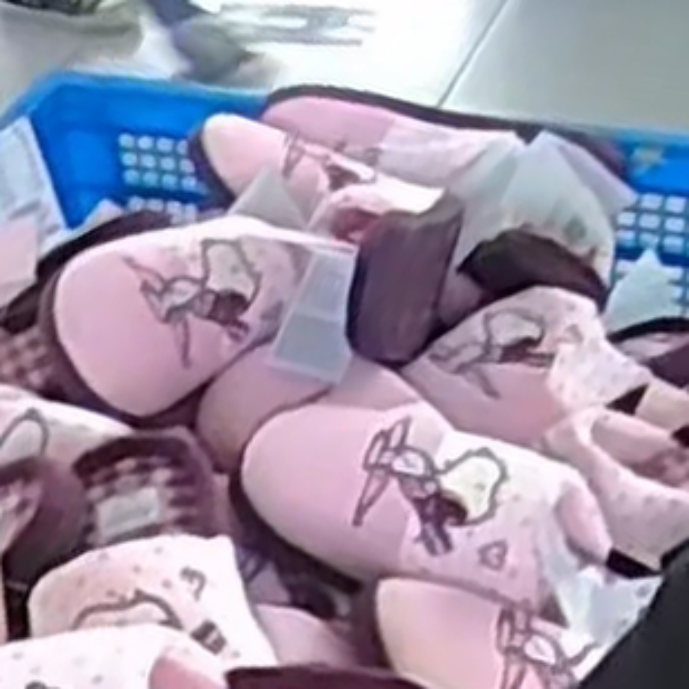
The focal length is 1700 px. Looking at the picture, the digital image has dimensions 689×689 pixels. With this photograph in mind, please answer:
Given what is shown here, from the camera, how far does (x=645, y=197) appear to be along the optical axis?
121.2 centimetres

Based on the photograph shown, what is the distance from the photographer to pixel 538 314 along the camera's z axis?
39.69 inches

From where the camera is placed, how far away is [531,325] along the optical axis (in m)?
1.00

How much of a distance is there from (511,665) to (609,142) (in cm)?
52.2

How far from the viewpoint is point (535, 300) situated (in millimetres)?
1013

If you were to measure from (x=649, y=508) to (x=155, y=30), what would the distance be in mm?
1695

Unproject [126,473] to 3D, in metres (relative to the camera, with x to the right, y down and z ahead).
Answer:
(-0.104, 0.061, 0.810)

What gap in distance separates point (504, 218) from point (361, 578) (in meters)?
0.39

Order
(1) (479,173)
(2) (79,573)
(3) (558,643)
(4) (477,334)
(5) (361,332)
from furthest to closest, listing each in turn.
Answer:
1. (1) (479,173)
2. (4) (477,334)
3. (5) (361,332)
4. (3) (558,643)
5. (2) (79,573)

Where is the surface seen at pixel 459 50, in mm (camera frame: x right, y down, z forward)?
(189, -483, 2799)

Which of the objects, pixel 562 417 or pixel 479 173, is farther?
pixel 479 173

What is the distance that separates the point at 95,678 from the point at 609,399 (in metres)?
0.48

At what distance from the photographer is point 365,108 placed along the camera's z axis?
3.828 ft

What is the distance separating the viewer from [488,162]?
45.31 inches

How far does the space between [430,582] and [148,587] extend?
15.0 cm

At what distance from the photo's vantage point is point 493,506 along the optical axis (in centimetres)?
79.9

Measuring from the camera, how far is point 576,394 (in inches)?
38.80

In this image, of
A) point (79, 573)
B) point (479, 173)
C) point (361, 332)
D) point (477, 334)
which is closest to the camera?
point (79, 573)

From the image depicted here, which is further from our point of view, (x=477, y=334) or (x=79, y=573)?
(x=477, y=334)

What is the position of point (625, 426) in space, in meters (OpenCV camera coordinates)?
(0.153, 0.044, 0.964)

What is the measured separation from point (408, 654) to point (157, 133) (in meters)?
0.64

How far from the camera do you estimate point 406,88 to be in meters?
2.78
